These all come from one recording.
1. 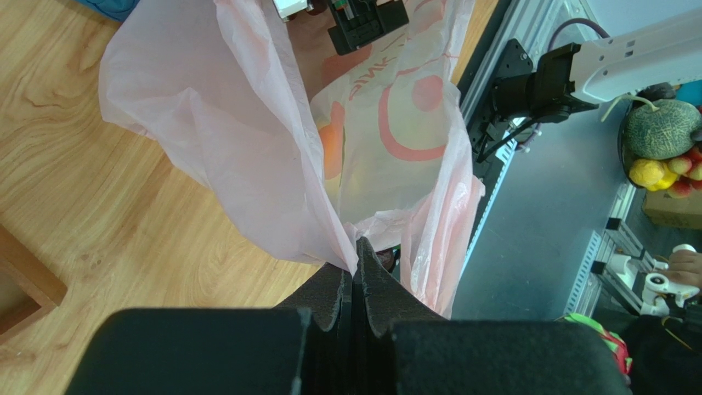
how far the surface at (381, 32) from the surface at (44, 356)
I get 38.7cm.
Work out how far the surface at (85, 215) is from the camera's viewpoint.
That's 30.4cm.
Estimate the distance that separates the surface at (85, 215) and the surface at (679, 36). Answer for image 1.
My estimate is 55.8cm.
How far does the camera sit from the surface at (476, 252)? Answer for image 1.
57.1cm.
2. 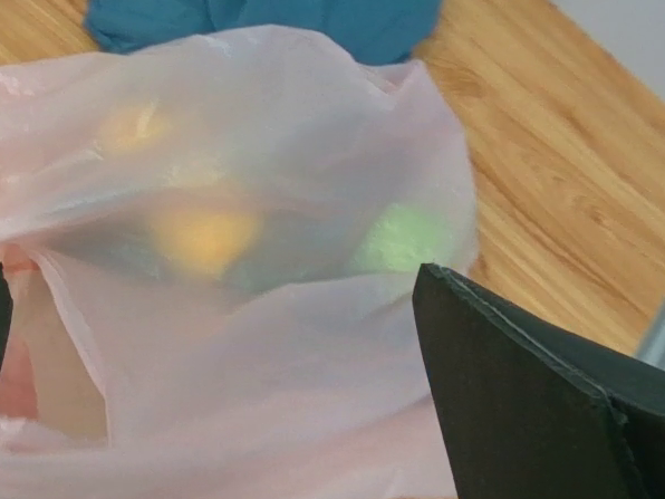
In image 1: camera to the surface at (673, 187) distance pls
Maybe 77.2cm.
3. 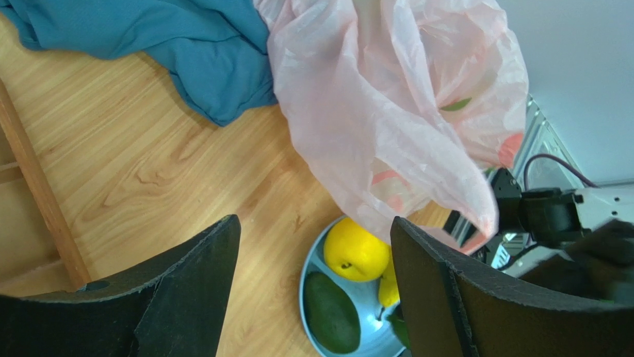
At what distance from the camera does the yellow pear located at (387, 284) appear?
Around 44.9cm.
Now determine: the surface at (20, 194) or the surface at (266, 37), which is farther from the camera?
It's the surface at (266, 37).
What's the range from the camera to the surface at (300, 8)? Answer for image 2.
That's 53.8cm.
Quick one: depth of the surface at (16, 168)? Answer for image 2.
It's 40.1cm away.
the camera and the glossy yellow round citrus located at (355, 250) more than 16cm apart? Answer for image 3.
Yes
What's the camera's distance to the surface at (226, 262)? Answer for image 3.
Roughly 12.7cm from the viewpoint.
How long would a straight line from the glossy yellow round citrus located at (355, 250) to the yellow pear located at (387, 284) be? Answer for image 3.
Approximately 10.5cm.
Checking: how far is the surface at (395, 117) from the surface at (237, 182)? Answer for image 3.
Around 19.8cm, point to point.
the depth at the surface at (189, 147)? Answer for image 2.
That's 41.4cm.
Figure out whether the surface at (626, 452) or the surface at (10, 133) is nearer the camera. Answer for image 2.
The nearer one is the surface at (626, 452).
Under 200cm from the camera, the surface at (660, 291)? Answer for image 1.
Yes
